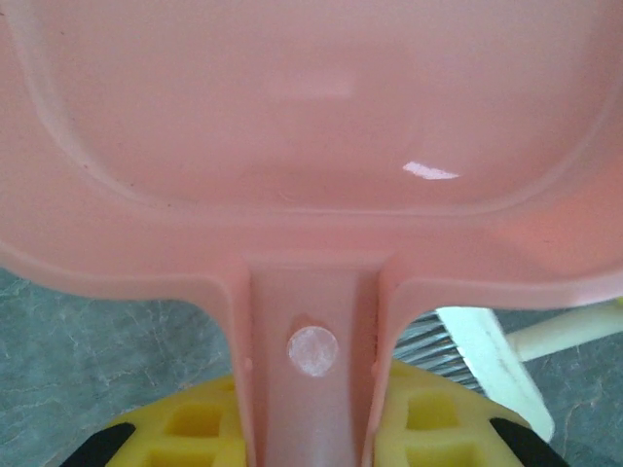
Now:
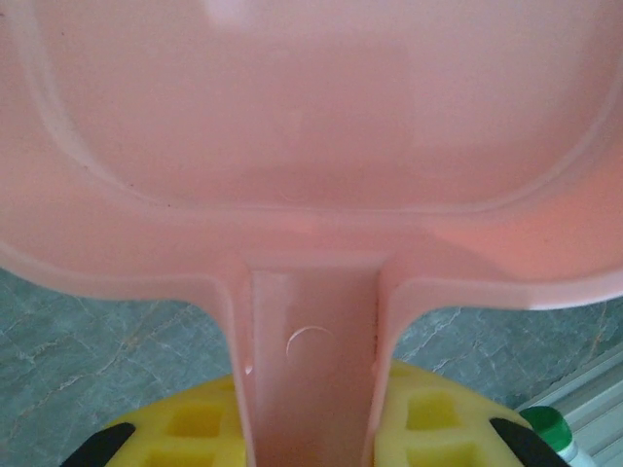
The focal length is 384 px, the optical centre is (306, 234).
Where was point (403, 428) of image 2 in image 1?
on the gripper
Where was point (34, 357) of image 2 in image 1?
[110, 381]
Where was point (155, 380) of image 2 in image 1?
hidden
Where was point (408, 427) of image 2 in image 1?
on the gripper
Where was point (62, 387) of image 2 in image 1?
[122, 413]
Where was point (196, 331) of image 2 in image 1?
hidden
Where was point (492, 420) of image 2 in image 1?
on the gripper
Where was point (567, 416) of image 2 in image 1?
out of view
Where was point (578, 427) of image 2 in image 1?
out of view
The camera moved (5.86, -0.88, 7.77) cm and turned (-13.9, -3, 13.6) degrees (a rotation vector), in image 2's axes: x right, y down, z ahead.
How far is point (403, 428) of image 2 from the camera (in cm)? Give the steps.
In image 1: it moves with the camera, so can't triangulate
Depth ≈ 6.3 cm
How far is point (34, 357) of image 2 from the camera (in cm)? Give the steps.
In image 1: (110, 381)
Lens distortion: small
With the camera's turn undone = (110, 381) rotated by (13.9, 3, -13.6) degrees = (173, 315)
Shift in x = 173 - 34 = 139 px
Pixels from centre = 173 - 306 = -133 px
Depth = (focal length * move right - pixels from centre * move ahead) / shift = (384 * 5.86 - (-133) * 7.77) / 139 = (2250.24 - (-1033.41)) / 139 = 3283.65 / 139 = 23.6 cm
